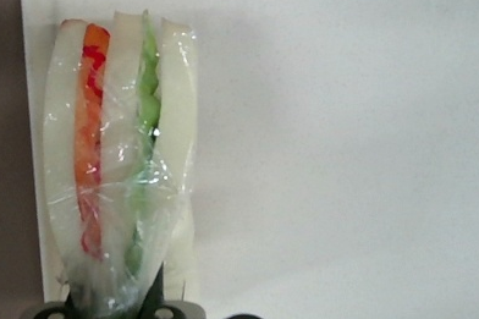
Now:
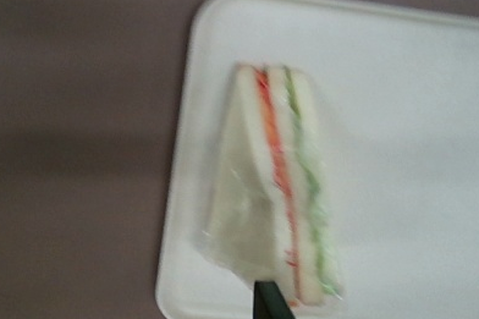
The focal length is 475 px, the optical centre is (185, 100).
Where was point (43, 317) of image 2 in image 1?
out of view
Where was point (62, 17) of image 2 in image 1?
out of view
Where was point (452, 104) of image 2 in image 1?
[443, 50]
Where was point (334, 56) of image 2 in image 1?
[258, 1]
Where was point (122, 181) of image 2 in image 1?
out of view
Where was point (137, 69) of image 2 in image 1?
out of view
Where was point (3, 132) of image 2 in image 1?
out of view
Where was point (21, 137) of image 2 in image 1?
out of view
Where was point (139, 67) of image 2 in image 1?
out of view
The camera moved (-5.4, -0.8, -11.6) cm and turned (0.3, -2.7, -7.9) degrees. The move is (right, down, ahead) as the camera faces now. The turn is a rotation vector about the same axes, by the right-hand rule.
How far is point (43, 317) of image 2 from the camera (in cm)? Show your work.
Match in image 1: out of view, so can't triangulate
Estimated depth ≈ 38.2 cm
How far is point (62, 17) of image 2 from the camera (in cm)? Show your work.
Match in image 1: out of view, so can't triangulate
Estimated depth ≈ 31.7 cm
